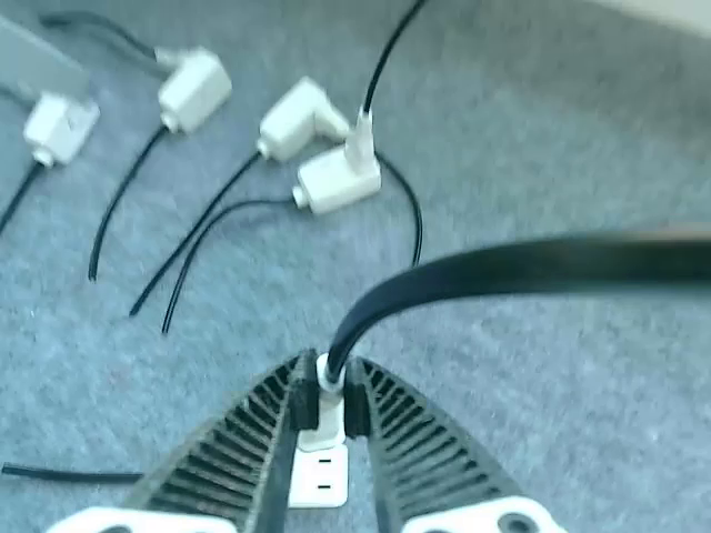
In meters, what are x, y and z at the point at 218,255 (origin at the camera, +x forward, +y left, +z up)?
(0.322, 0.096, 0.008)

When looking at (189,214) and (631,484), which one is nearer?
(631,484)

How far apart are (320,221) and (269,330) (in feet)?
0.256

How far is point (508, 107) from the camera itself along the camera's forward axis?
35.3cm

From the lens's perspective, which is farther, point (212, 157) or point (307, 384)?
point (212, 157)

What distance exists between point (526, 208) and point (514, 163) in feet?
0.112

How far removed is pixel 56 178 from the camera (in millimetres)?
353

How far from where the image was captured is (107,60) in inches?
15.38

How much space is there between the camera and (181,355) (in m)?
0.299

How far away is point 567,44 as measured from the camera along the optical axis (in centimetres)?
37.0

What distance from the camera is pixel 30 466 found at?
27.9 centimetres

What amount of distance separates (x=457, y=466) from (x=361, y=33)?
368 millimetres

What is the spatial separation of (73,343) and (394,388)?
26.9 cm

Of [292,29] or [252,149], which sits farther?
[292,29]

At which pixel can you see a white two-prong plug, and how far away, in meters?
(329, 375), 0.119 meters

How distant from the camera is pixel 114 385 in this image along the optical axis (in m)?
0.294

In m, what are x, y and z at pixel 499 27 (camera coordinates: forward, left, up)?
(0.380, -0.099, 0.182)

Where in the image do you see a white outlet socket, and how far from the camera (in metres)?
[314, 480], 0.250 metres

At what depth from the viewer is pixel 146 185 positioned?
34.6cm
